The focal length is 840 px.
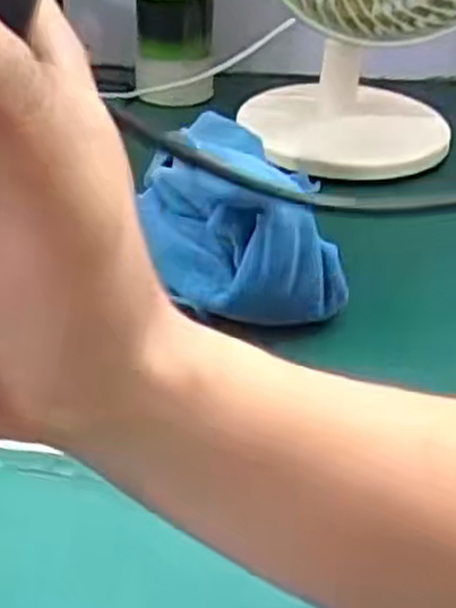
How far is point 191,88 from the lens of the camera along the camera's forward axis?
84.7 cm

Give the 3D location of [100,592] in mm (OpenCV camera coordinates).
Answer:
(-50, 113, 330)

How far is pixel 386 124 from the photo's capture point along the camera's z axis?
0.760 m

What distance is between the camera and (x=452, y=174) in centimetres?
73.9

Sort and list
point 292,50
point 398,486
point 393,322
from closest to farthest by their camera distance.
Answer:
point 398,486 → point 393,322 → point 292,50

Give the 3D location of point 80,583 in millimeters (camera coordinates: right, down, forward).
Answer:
(-58, 110, 329)

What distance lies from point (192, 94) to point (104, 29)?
15.3cm

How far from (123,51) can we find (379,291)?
1.459ft

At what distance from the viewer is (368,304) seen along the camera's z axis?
68.4 centimetres

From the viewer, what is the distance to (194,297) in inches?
20.46

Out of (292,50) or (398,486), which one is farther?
(292,50)

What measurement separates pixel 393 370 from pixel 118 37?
48.7 centimetres

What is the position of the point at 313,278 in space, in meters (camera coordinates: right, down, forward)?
(0.052, -0.016, 0.515)

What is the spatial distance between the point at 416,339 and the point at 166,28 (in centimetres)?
42.3

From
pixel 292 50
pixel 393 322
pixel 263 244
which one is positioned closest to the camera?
pixel 263 244

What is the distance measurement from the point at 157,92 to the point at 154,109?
25 millimetres

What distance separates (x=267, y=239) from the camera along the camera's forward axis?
0.500 meters

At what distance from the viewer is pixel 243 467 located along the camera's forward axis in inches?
8.36

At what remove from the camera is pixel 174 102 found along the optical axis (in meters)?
0.860

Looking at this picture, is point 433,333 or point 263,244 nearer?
point 263,244

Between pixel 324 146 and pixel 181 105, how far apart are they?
0.663 ft

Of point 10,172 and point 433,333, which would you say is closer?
point 10,172

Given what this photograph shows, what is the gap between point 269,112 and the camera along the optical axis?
0.782 metres
